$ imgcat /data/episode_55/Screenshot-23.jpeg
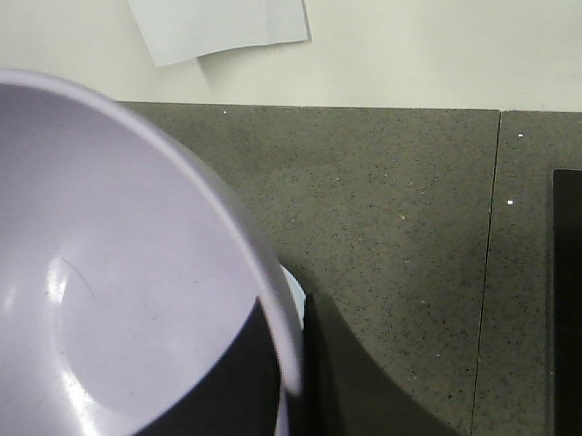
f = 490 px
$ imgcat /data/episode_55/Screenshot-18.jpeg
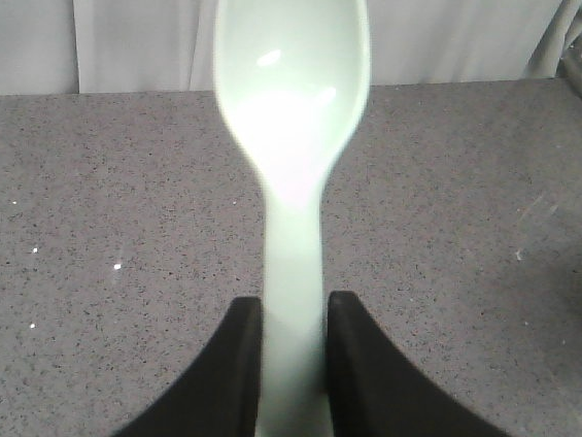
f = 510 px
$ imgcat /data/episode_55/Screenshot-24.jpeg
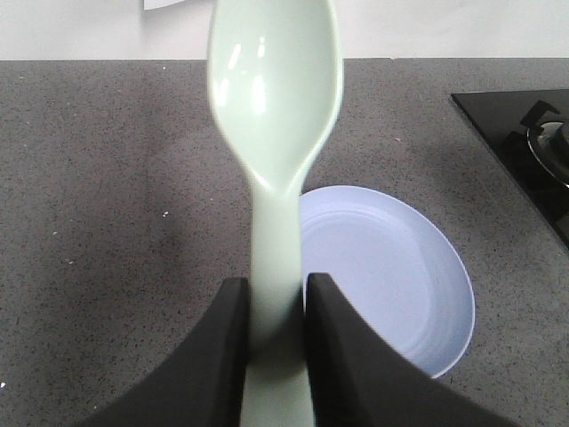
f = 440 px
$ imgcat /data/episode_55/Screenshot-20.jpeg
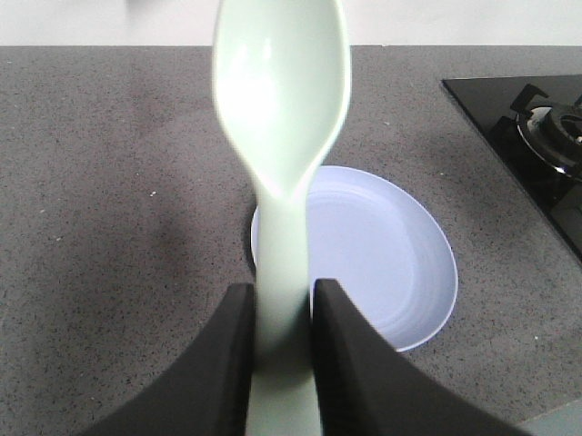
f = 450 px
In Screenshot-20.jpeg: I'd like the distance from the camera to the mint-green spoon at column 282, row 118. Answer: about 13 cm
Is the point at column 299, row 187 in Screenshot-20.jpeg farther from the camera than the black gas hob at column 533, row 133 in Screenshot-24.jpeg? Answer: no
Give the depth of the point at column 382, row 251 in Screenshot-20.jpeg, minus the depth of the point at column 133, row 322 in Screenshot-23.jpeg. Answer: 34 cm
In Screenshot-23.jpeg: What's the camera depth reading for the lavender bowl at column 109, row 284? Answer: about 16 cm
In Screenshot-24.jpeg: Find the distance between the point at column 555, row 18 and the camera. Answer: about 81 cm
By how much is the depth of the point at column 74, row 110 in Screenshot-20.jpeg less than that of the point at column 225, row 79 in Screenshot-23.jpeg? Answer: 19 cm
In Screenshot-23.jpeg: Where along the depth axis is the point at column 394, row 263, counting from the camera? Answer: about 52 cm
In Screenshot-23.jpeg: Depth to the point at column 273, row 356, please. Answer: about 9 cm
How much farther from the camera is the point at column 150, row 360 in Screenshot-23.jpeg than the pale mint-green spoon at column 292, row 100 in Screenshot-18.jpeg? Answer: 3 cm
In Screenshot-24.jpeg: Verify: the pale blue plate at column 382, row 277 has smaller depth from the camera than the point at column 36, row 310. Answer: no
